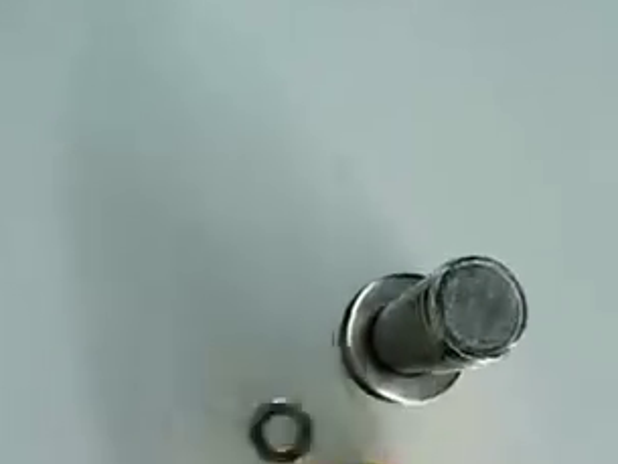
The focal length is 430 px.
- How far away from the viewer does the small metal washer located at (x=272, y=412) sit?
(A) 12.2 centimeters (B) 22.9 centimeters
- A
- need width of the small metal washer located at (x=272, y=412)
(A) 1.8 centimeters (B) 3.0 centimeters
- A
